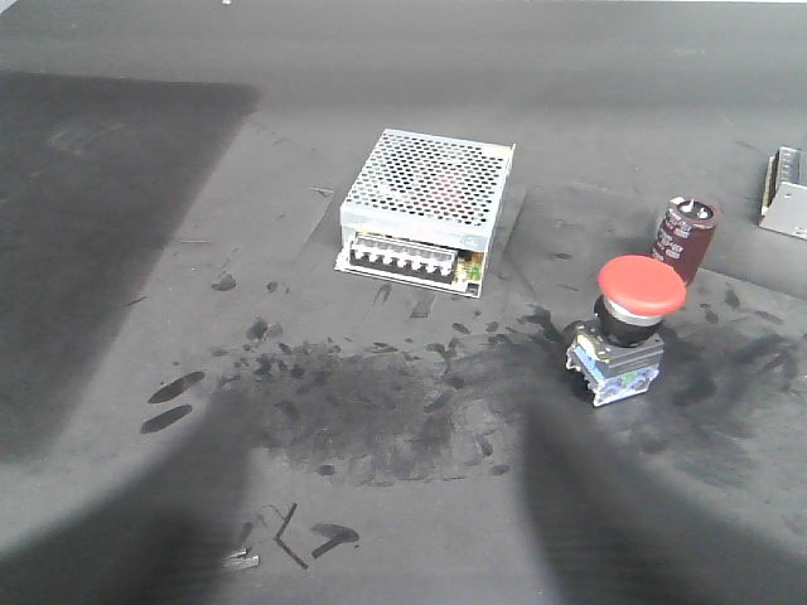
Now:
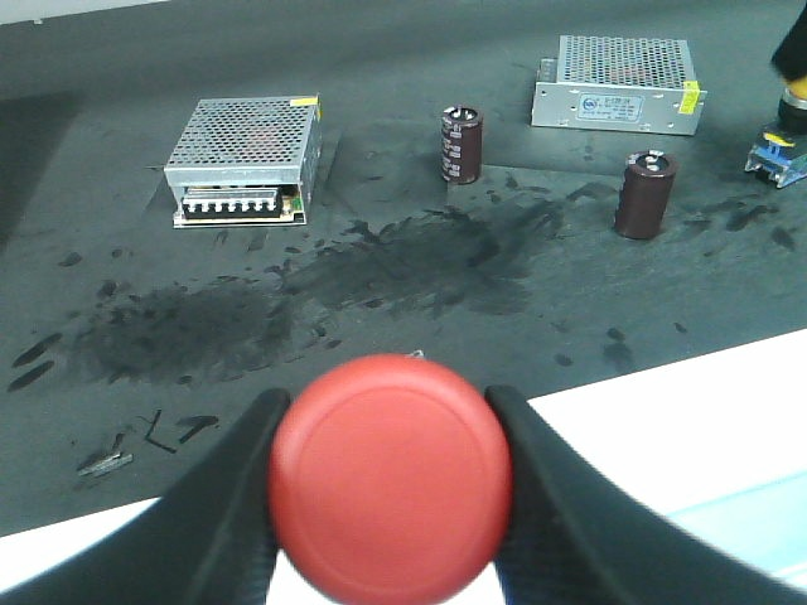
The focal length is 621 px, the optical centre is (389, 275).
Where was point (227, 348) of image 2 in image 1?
[377, 441]
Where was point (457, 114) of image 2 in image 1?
[687, 207]
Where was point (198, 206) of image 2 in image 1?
[366, 254]
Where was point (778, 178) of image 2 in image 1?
out of view
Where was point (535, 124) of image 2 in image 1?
[764, 226]
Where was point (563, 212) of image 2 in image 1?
[798, 356]
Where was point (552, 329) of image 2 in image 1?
[782, 525]
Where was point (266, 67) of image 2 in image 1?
[451, 94]
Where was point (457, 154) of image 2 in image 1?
[675, 254]
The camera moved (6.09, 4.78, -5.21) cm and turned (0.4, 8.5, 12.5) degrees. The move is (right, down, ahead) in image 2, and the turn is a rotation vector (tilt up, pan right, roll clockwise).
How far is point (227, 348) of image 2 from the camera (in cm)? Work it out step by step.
Match in image 1: (377, 441)
Lens distortion: small
With the camera's turn undone = (377, 441) rotated by (-0.4, -8.5, -12.5) degrees = (322, 456)
Parallax in y = 456 - 348 = 108 px
Pixels from centre = 456 - 275 = 181 px
Depth = (focal length * move down - pixels from centre * move ahead) / parallax = (621 * 4.78 - 181 * (-5.21)) / 108 = (2968.38 - (-943.01)) / 108 = 3911.39 / 108 = 36.2 cm
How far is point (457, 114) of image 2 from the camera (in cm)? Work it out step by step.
Match in image 1: (687, 207)
Lens distortion: small
With the camera's turn undone = (687, 207) rotated by (-0.4, -8.5, -12.5) degrees = (561, 165)
Parallax in x = 561 - 457 = 104 px
Pixels from centre = 561 - 389 = 172 px
Depth = (focal length * move right - pixels from centre * move ahead) / parallax = (621 * 6.09 - 172 * (-5.21)) / 104 = (3781.89 - (-896.12)) / 104 = 4678.01 / 104 = 45.0 cm
